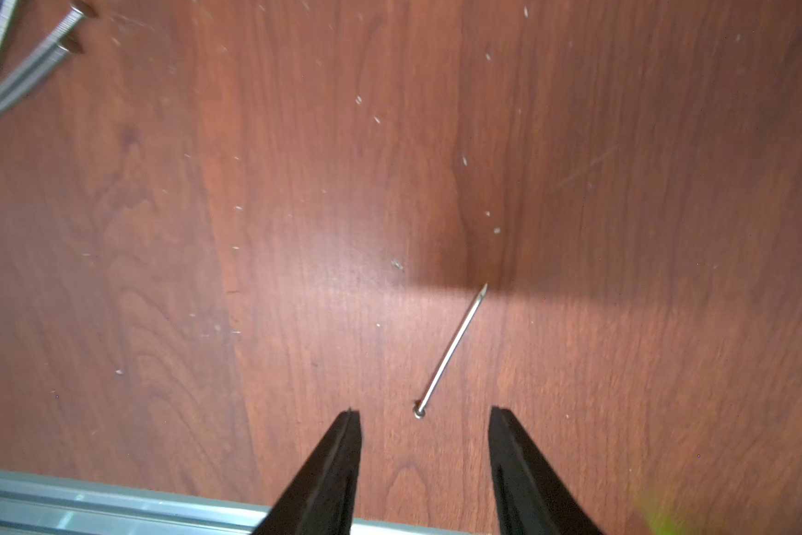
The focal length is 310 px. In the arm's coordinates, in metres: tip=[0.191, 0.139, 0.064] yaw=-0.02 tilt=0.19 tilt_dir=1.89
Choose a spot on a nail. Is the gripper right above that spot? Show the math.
Nail: pixel (480, 296)
Going straight down, the gripper lands at: (437, 328)
Offset right in the picture ≈ 0.020 m
Offset up in the picture ≈ 0.017 m
Picture right, in the arm's axes = (cos(yaw), sin(yaw)) = (cos(-0.02), sin(-0.02)) = (1.000, -0.020)
Picture up, in the arm's axes = (-sin(yaw), cos(yaw)) = (0.020, 1.000)
Move = offset right × picture right + offset up × picture up = 0.020 × (1.000, -0.020) + 0.017 × (0.020, 1.000) = (0.020, 0.017) m
Goal = tip + move = (0.191, 0.139) + (0.020, 0.017) = (0.211, 0.156) m
Length of the move = √(0.020² + 0.017²) = 0.026 m
Lined up (within 0.02 m)? 0.026 ≥ 0.02, so no
